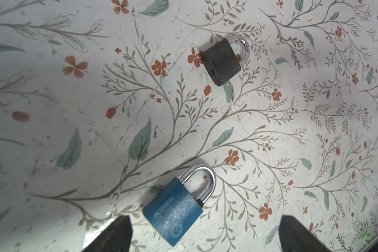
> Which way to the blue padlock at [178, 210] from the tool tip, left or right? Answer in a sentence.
The blue padlock at [178, 210] is positioned to the gripper's left.
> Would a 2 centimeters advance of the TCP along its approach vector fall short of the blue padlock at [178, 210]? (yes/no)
yes
